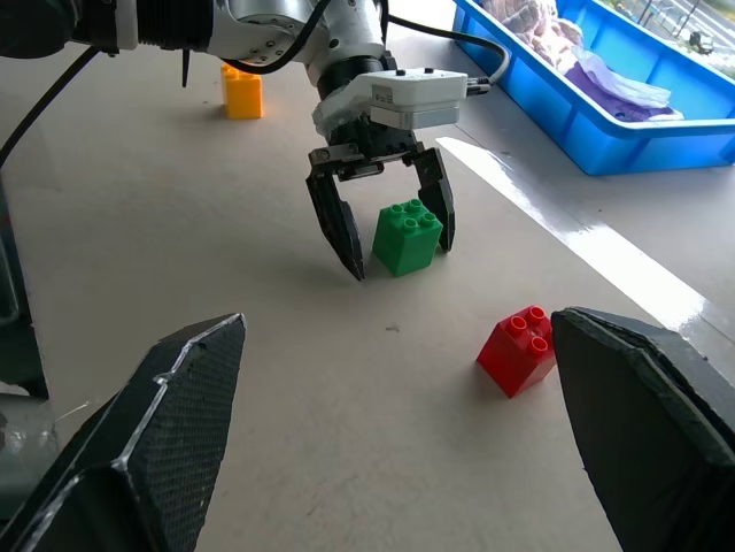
Operator: Which of the small red studded plastic cube at (517, 355) or the green cube at (409, 230) survives longer if the picture is cropped upward from its bottom?
1: the green cube
2: the small red studded plastic cube
Robot: 1: the green cube
Operator: Scanning the photo from its right edge to its left, does the centre come after or before the small red studded plastic cube at (517, 355)?
1: before
2: after
Robot: 2: after
Operator: Sweeping a ruler's edge top-to-bottom across the picture, which object does it meet first, the small red studded plastic cube at (517, 355) or the green cube at (409, 230)?
1: the green cube
2: the small red studded plastic cube
Robot: 1: the green cube
